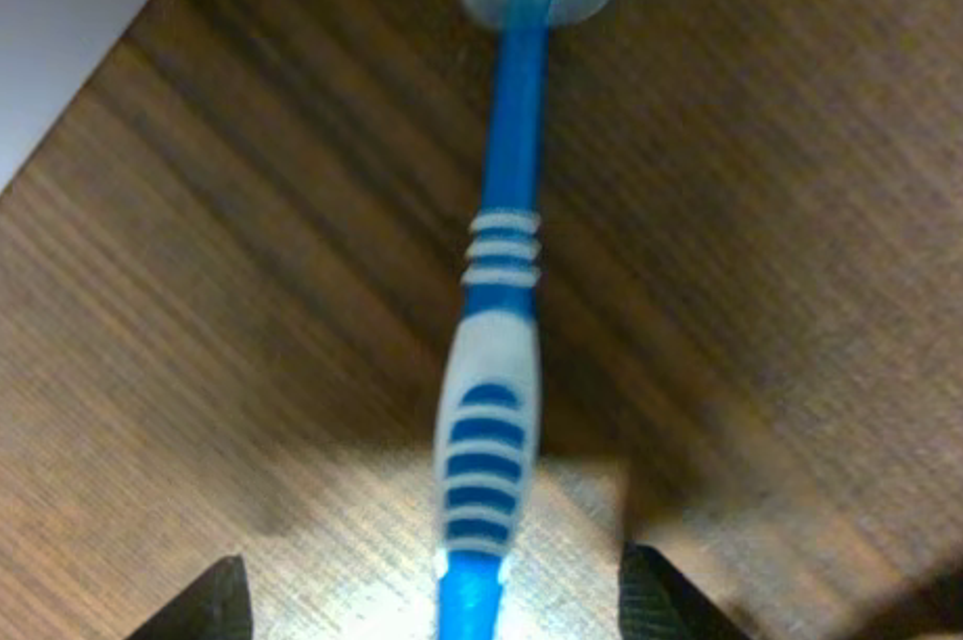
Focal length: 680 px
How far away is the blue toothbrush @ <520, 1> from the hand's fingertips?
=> My estimate: 0.080 m.
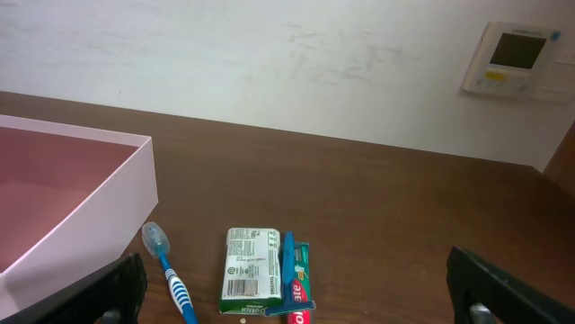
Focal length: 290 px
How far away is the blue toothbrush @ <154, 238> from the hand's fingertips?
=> My estimate: 0.238 m.
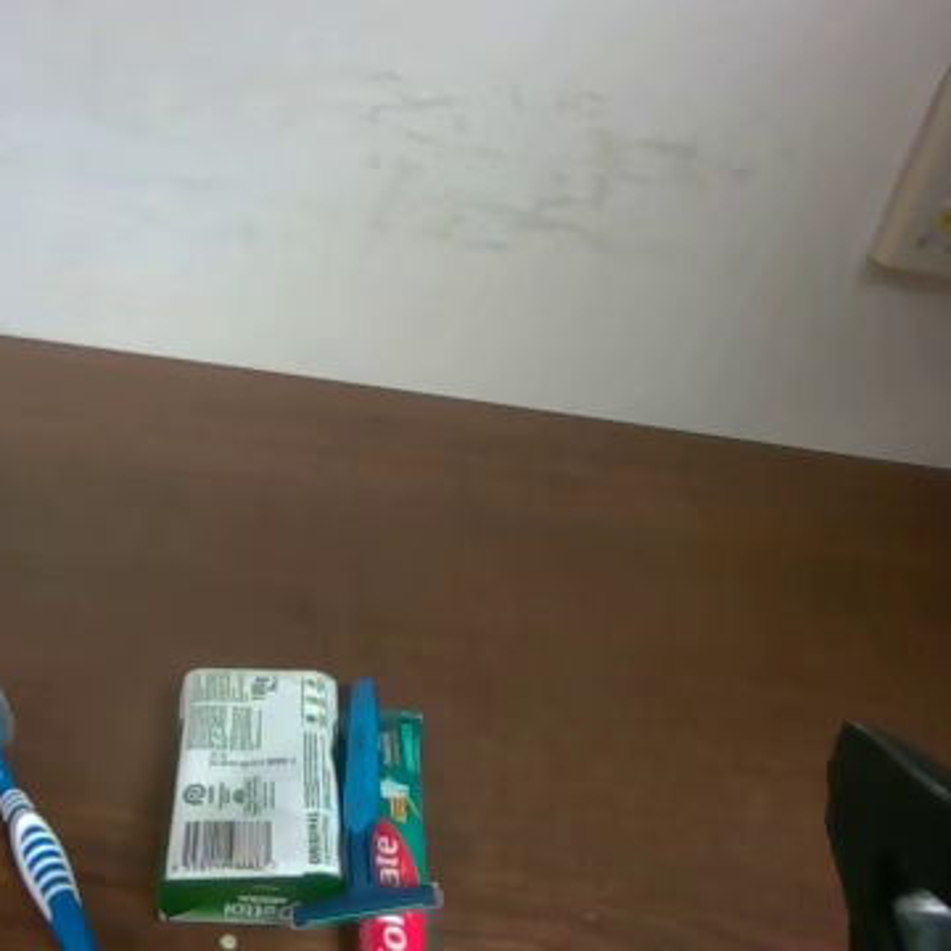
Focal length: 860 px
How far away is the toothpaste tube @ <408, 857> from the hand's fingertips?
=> My estimate: 0.182 m.
